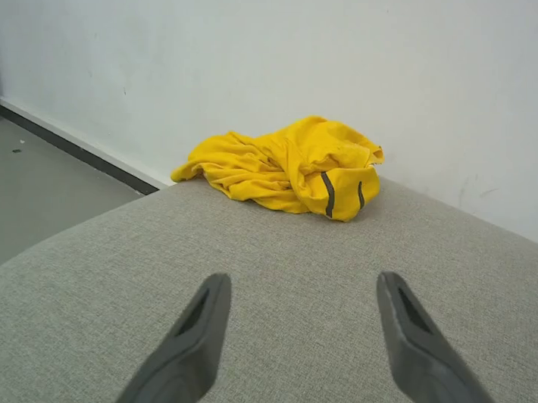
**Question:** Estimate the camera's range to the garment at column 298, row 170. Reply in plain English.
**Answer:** The camera sees the garment at column 298, row 170 at a depth of 36.2 centimetres.

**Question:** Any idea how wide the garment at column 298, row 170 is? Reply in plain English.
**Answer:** In reality, the garment at column 298, row 170 is 8.7 centimetres wide.

